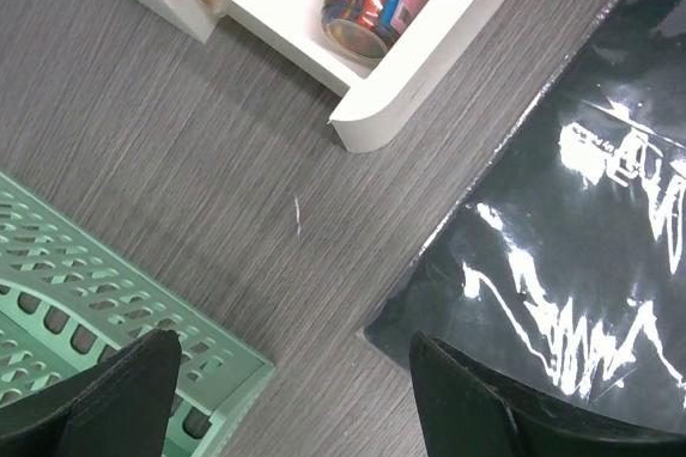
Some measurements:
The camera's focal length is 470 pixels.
Which horizontal direction does the black notebook at (566, 270) take toward the green file rack at (16, 306) in this image, right or left? Answer: left
Does forward motion of 15 cm put the gripper's fingertips on the far side of the point level with the green file rack at (16, 306)? Answer: yep
